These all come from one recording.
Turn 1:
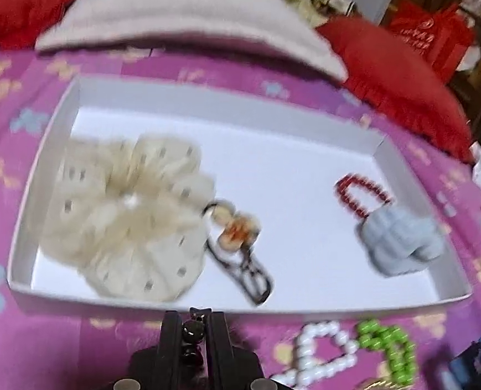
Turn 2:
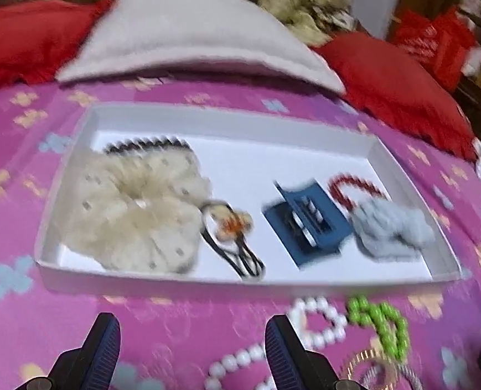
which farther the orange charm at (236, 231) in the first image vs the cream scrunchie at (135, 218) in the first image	The orange charm
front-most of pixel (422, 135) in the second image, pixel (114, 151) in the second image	Pixel (114, 151) in the second image
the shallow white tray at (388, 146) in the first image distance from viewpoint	0.37 meters
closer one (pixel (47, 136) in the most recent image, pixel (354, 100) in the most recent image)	Pixel (47, 136) in the most recent image
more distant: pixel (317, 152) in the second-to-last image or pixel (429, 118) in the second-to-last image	Pixel (429, 118) in the second-to-last image
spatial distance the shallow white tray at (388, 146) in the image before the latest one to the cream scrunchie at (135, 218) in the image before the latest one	0.30 meters
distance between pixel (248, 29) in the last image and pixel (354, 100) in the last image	0.21 meters
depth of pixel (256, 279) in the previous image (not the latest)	0.22 meters
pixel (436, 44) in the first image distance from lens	1.01 meters
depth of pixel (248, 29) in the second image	0.47 meters
